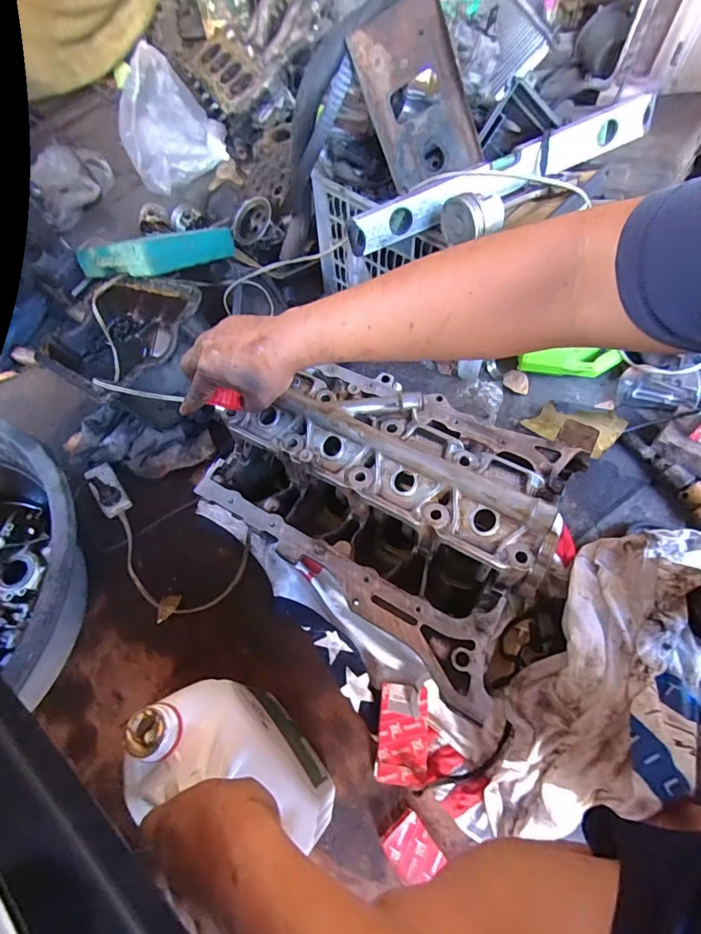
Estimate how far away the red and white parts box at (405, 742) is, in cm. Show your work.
Endpoints: (408, 686), (400, 787)
Physical span ~ 13.0 cm
Span in the image = sqrt((408 - 400)**2 + (787 - 686)**2) = 101 px
Focal length ~ 440 px
Depth = focal length * physical span / span in the image = 440 * 13.0 / 101 = 56.6 cm
